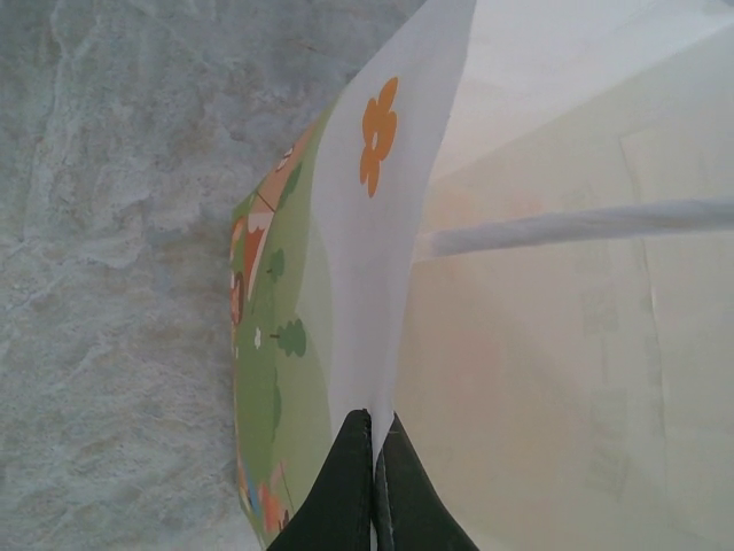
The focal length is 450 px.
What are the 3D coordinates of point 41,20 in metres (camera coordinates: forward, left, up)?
(0.312, 0.227, 0.180)

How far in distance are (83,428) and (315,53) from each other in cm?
33.0

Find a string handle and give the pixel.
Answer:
(574, 225)

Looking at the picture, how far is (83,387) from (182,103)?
0.212 m

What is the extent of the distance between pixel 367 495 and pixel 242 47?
0.373m

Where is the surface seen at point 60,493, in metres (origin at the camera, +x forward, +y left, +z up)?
(0.280, 0.193, -0.136)

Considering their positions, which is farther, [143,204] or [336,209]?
[143,204]

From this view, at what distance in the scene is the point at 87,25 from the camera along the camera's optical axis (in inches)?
12.63

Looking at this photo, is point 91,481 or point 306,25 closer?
point 91,481

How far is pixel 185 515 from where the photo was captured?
0.300 metres

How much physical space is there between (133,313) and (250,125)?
165 millimetres

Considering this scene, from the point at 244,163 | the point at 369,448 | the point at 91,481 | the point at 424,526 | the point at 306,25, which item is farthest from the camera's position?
the point at 306,25

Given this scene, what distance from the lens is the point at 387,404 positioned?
0.089 m

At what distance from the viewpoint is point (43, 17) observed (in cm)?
31.2

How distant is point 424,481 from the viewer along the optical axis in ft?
0.211

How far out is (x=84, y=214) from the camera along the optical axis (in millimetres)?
305

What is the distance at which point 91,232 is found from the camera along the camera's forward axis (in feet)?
0.999

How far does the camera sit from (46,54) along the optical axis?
310 mm
